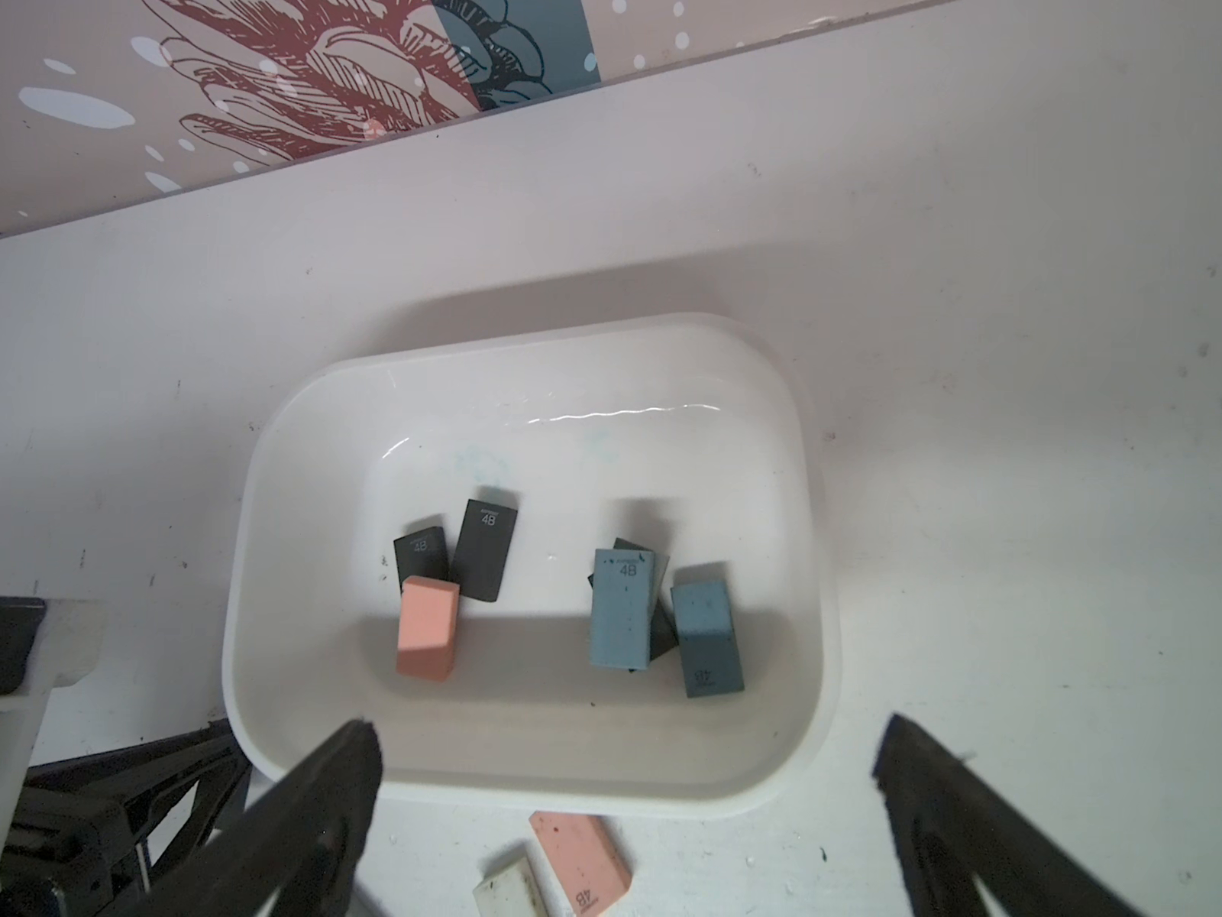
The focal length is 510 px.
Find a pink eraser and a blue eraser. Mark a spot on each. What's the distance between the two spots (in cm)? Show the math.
Pink eraser: at (584, 857), depth ~ 22.0 cm
Blue eraser: at (701, 600), depth ~ 22.8 cm
Offset in the image plane ~ 11.3 cm
Depth offset = 22.8 - 22.0 = 0.8 cm
Total distance = sqrt(offset in the image plane**2 + depth offset**2) = sqrt(11.3**2 + 0.8**2) = 11.3 cm
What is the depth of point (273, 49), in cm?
33.2
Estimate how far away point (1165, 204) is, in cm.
23.1
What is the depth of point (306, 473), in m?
0.253
